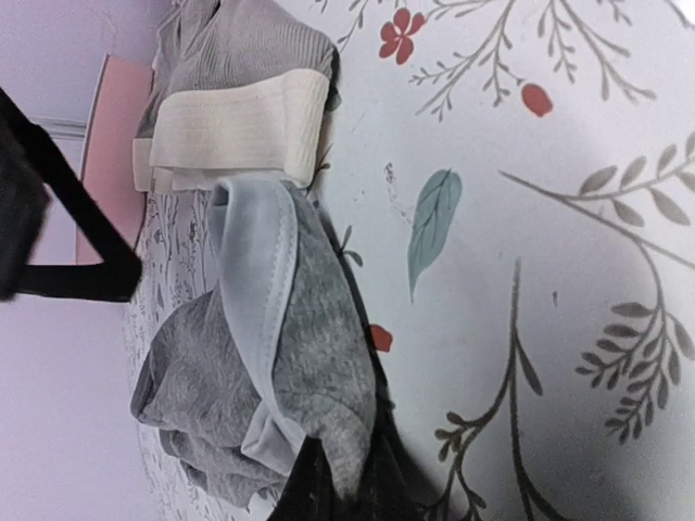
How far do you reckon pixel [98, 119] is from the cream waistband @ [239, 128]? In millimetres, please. Estimated: 377 millimetres.
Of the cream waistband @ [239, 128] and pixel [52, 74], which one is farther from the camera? Looks like pixel [52, 74].
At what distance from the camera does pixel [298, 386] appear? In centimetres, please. I'd estimate 8.2 centimetres.
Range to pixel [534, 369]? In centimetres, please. Around 6.4 centimetres.
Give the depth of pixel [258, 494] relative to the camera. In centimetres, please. I'd say 15.5 centimetres.
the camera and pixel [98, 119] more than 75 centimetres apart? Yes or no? no
